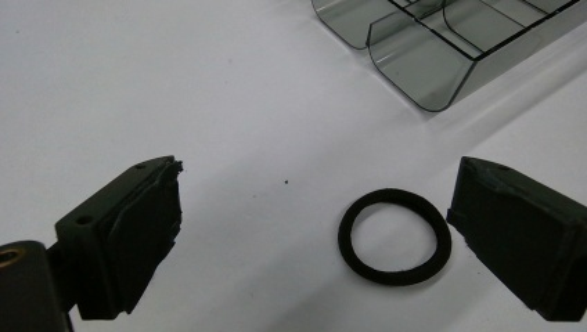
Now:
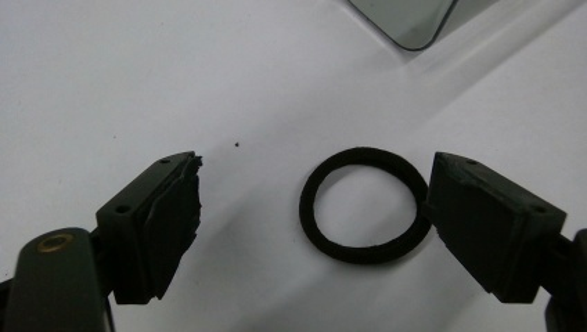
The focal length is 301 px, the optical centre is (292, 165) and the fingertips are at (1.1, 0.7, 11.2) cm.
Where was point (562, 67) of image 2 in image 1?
[561, 129]
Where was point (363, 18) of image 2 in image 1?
[390, 84]
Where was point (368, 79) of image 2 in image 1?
[395, 133]
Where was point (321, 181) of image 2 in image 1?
[357, 215]
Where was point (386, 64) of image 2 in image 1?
[409, 121]
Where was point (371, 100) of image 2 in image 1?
[398, 150]
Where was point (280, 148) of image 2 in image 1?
[322, 186]
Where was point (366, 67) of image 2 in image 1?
[392, 123]
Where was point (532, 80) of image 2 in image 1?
[534, 139]
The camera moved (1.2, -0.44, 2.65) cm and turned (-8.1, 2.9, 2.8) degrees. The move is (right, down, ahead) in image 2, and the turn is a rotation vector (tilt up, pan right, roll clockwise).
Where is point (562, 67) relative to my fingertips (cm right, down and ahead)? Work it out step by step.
In image 1: (561, 129)
Lens distortion: small
Corrected for the turn = (561, 129) rotated by (8.1, -2.9, -2.8) degrees = (539, 75)
Parallax in x = 539 - 562 = -23 px
Pixels from centre = 539 - 292 = 247 px
Depth = (focal length * move right - pixels from centre * move ahead) / parallax = (301 * 1.2 - 247 * 2.65) / (-23) = (361.2 - 654.55) / (-23) = -293.35 / (-23) = 12.8 cm
Right of the camera = (x - centre x) * depth / focal length = (562 - 292) * 12.8 / 301 = 11.5 cm
Down from the camera = (y - centre y) * depth / focal length = (67 - 165) * 12.8 / 301 = -4.2 cm
Offset = (right, down, depth) - fingertips = (11.5, -4.2, 12.8) - (1.1, 0.7, 11.2) = (10.4, -4.9, 1.6) cm
Would the fingertips close on that exact spot? no
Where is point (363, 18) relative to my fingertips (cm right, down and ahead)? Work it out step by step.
In image 1: (390, 84)
Lens distortion: small
Corrected for the turn = (390, 84) rotated by (8.1, -2.9, -2.8) degrees = (373, 33)
Parallax in y = 33 - 18 = 15 px
Pixels from centre = 33 - 165 = -132 px
Depth = (focal length * move down - pixels from centre * move ahead) / parallax = (301 * (-0.44) - (-132) * 2.65) / 15 = (-132.44 - (-349.8)) / 15 = 217.36 / 15 = 14.5 cm
Right of the camera = (x - centre x) * depth / focal length = (363 - 292) * 14.5 / 301 = 3.4 cm
Down from the camera = (y - centre y) * depth / focal length = (18 - 165) * 14.5 / 301 = -7.1 cm
Offset = (right, down, depth) - fingertips = (3.4, -7.1, 14.5) - (1.1, 0.7, 11.2) = (2.3, -7.8, 3.3) cm
Would the fingertips close on that exact spot? no
